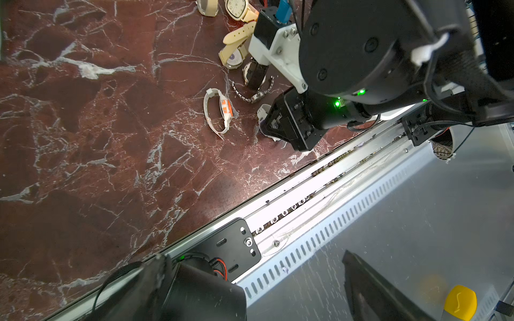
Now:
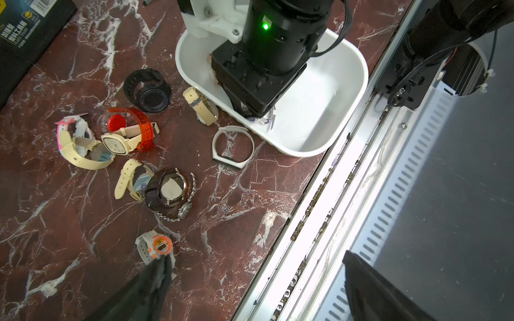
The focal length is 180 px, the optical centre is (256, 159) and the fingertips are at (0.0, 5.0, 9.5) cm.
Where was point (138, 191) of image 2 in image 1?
[226, 58]
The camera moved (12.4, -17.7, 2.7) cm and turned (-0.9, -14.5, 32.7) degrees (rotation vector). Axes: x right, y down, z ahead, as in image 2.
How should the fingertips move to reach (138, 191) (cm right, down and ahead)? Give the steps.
Match in image 1: (226, 58)
Lens distortion: small
Without the rotation = (226, 58) rotated by (0.9, 14.5, -32.7) degrees = (221, 78)
Disparity in y = 78 - 191 = -113 px
Pixels from centre = 78 - 159 = -81 px
Depth = (focal length * move down - pixels from centre * move ahead) / disparity = (180 * (-17.7) - (-81) * 2.7) / (-113) = (-3186 - (-218.7)) / (-113) = -2967.3 / (-113) = 26.3 cm
Right of the camera: about -17.4 cm
Down from the camera: about 4.3 cm
From the fingertips = (right, down, depth) - fingertips = (-17.4, 4.3, 26.3) - (0.0, 5.0, 9.5) = (-17.4, -0.7, 16.8) cm
Would closing now pinch that exact spot? no
